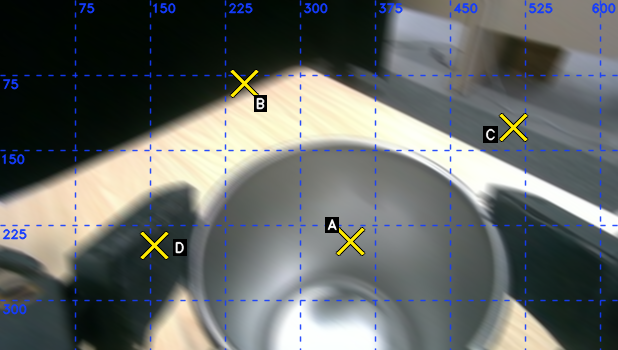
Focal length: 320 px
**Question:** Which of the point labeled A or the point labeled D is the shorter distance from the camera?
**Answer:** the point labeled D

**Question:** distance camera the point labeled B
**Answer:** about 100 cm

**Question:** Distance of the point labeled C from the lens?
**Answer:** about 139 cm

